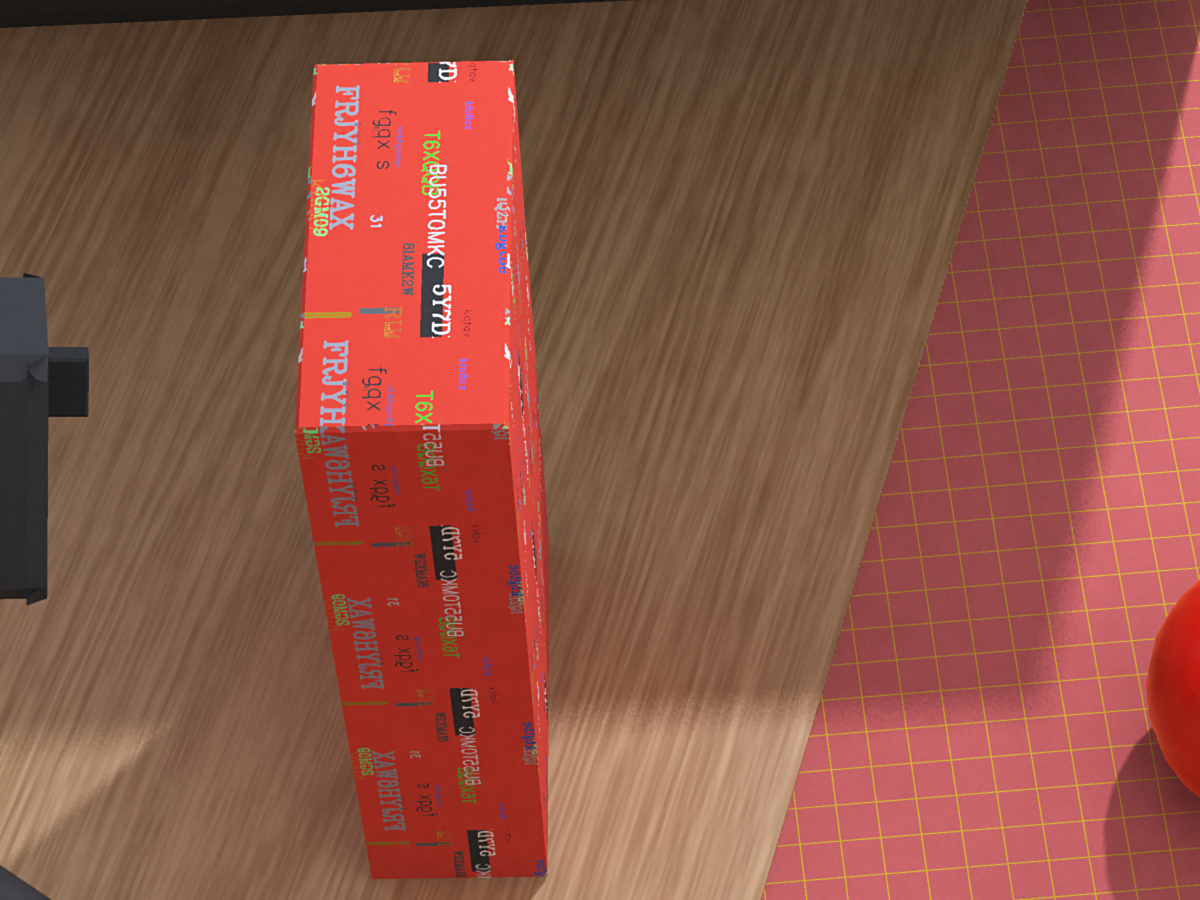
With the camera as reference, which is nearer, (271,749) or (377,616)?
(377,616)

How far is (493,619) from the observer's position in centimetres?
71.5

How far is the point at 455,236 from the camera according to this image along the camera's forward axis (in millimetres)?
684

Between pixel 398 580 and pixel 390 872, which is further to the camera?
pixel 390 872

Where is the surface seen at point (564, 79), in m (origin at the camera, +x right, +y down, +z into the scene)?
(-0.009, -0.094, 0.932)

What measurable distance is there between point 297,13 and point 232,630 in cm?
18.3

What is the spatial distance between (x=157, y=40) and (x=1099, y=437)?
0.263m

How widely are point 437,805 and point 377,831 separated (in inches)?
0.69

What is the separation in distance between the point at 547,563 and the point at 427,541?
148 millimetres

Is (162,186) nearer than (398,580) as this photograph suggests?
No

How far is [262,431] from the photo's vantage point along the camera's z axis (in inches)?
34.41

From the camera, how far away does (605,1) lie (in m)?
0.943

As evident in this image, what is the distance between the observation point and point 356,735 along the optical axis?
753 millimetres

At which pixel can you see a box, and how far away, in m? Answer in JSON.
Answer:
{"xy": [428, 462], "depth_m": 0.670}

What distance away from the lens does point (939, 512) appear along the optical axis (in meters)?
0.858

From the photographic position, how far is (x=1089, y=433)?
2.851ft

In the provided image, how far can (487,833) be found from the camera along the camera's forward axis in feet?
2.586

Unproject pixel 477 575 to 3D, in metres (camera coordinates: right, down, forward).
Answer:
(-0.023, 0.024, 0.702)
